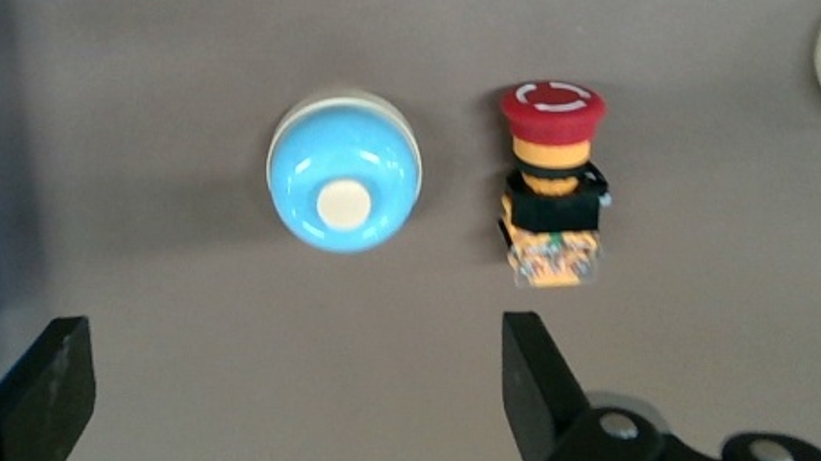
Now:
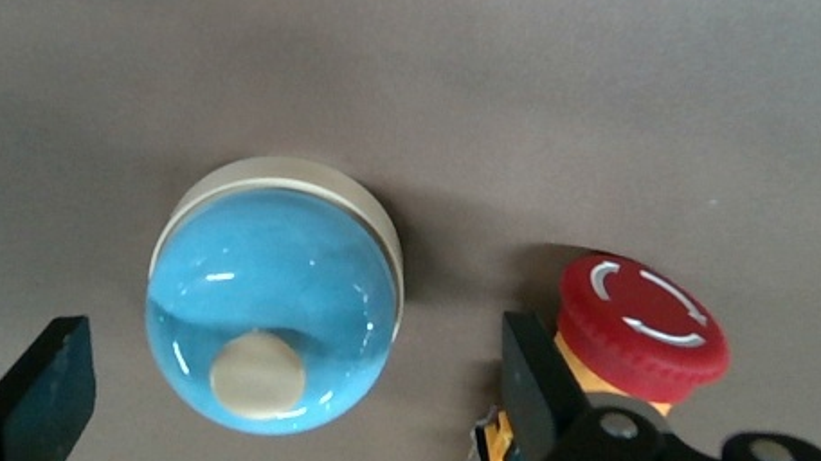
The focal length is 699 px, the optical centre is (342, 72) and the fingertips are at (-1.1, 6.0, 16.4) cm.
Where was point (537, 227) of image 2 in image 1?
[481, 81]
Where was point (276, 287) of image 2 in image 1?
[338, 156]
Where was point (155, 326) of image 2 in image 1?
[279, 201]
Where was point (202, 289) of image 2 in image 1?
[298, 172]
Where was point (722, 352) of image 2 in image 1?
[602, 106]
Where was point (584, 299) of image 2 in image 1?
[516, 108]
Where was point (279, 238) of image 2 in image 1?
[332, 130]
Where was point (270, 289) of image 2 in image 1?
[335, 158]
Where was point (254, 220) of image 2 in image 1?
[315, 126]
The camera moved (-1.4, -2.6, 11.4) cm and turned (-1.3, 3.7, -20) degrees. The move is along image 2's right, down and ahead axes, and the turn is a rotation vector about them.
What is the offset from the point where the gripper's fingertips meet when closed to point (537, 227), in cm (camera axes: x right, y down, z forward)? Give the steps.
In image 1: (481, 81)
Lens distortion: small
Corrected for the turn = (481, 81) rotated by (1.3, -3.7, 20) degrees = (427, 104)
Parallax in y = 104 - 227 = -123 px
Pixels from centre = 104 - 72 = 32 px
Depth = (focal length * move down - pixels from centre * move ahead) / parallax = (699 * (-2.6) - 32 * 11.4) / (-123) = (-1817.4 - 364.8) / (-123) = -2182.2 / (-123) = 17.7 cm
Right of the camera = (x - centre x) * depth / focal length = (537 - 342) * 17.7 / 699 = 4.9 cm
Down from the camera = (y - centre y) * depth / focal length = (227 - 72) * 17.7 / 699 = 3.9 cm
From the fingertips = (right, down, depth) - fingertips = (4.9, 3.9, 17.7) - (-1.1, 6.0, 16.4) = (6.0, -2.1, 1.3) cm
Between the fingers? no
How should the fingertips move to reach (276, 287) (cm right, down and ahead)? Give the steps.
In image 1: (338, 156)
Lens distortion: small
Corrected for the turn = (338, 156) rotated by (1.3, -3.7, 20) degrees = (268, 126)
Parallax in y = 126 - 287 = -161 px
Pixels from centre = 126 - 72 = 54 px
Depth = (focal length * move down - pixels from centre * move ahead) / parallax = (699 * (-2.6) - 54 * 11.4) / (-161) = (-1817.4 - 615.6) / (-161) = -2433 / (-161) = 15.1 cm
Right of the camera = (x - centre x) * depth / focal length = (276 - 342) * 15.1 / 699 = -1.4 cm
Down from the camera = (y - centre y) * depth / focal length = (287 - 72) * 15.1 / 699 = 4.6 cm
From the fingertips = (right, down, depth) - fingertips = (-1.4, 4.6, 15.1) - (-1.1, 6.0, 16.4) = (-0.3, -1.4, -1.3) cm
Between the fingers? maybe
